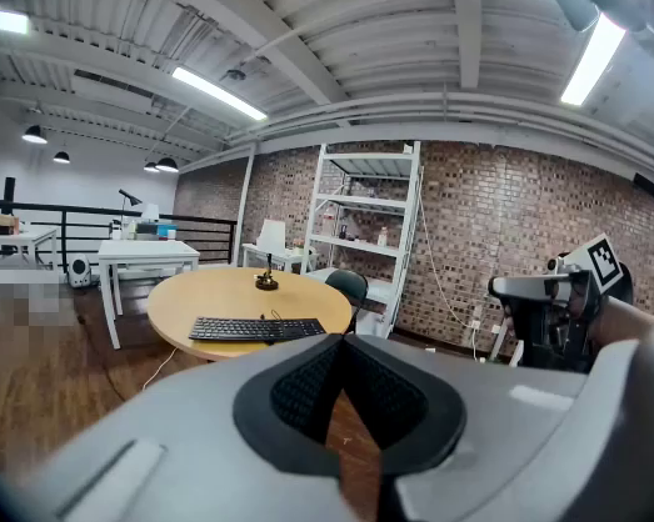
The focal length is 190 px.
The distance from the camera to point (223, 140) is 3.84 meters.
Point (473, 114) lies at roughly 1.26 meters from the camera.
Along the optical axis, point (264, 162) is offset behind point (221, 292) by 2.50 meters.
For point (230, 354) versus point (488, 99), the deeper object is point (488, 99).
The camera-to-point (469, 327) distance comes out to 1.72 meters.
